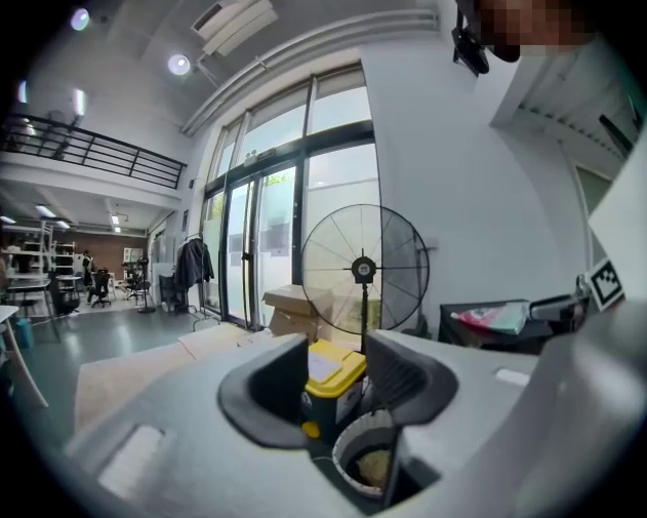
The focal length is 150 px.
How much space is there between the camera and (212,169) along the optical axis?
2.773 m

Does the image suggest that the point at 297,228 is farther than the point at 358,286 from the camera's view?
Yes

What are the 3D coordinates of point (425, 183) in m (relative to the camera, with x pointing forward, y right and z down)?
(0.972, 0.771, -0.585)

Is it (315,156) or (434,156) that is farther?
(315,156)

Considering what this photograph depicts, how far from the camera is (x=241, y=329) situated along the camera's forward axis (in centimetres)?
211.9

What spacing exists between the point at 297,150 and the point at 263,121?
152.1 centimetres

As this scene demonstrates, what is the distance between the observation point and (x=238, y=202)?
2.289 metres

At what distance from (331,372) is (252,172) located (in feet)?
8.639

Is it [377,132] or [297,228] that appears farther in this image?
[297,228]

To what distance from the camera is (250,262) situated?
2.072 metres

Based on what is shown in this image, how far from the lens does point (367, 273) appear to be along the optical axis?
0.878 m

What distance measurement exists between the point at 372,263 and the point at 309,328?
28.28 inches

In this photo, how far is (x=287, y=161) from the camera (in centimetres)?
186.7

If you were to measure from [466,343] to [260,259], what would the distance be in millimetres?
2174

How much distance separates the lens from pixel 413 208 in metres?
1.016

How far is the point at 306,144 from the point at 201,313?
3.393 metres

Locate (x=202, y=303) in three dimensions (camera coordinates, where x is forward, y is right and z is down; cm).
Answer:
(275.4, -255.3, 92.7)

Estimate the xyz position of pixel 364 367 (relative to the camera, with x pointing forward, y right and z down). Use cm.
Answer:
(71.9, 21.5, 59.2)

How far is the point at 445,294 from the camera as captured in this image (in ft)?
3.011

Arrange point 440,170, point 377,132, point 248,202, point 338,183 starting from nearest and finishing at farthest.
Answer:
1. point 440,170
2. point 377,132
3. point 338,183
4. point 248,202

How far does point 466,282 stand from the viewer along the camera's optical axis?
855 millimetres

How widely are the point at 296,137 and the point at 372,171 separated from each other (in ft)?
4.121

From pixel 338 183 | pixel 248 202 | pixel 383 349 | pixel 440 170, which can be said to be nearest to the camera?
pixel 383 349
